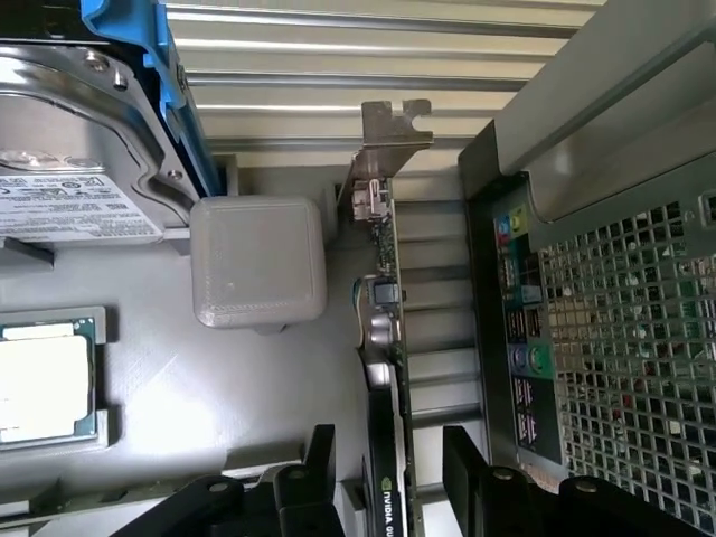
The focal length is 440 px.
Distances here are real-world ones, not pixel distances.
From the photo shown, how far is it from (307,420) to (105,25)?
0.619 feet

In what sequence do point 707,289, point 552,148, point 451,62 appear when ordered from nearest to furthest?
1. point 707,289
2. point 552,148
3. point 451,62

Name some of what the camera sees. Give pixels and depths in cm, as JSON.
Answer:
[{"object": "grey tray", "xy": [280, 379], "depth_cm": 22.5}, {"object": "gpu", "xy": [384, 469], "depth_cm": 15.4}, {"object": "case", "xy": [593, 335], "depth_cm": 17.3}, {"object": "grey block", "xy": [258, 263], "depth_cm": 9.3}]

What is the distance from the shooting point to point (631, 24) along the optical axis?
0.130m

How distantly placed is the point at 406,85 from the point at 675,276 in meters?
0.192

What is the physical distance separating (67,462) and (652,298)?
250mm

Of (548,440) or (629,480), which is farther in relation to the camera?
(548,440)

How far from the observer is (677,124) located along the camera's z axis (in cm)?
12.7

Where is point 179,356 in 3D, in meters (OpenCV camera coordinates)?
(-0.088, 0.041, 0.217)

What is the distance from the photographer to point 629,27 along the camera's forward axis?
0.131 metres

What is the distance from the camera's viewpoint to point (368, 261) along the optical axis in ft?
0.794

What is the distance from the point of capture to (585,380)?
178 mm

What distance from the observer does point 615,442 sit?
0.534 feet

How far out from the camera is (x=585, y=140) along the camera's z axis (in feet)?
0.567

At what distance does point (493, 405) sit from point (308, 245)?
0.587 ft

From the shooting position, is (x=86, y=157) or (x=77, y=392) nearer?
(x=86, y=157)

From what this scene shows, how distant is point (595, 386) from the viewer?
0.566 feet

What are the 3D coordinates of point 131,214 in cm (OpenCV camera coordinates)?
(-8.6, -2.3, 16.7)
